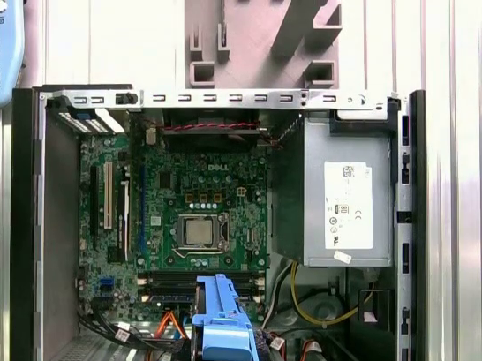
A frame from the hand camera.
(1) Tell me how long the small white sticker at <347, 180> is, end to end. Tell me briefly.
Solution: 7.8 centimetres, roughly.
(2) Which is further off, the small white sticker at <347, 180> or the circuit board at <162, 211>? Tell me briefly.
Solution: The farther one is the circuit board.
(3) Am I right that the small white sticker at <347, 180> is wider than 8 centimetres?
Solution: no
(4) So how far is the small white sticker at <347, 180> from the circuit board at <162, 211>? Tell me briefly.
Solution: They're about 23.0 centimetres apart.
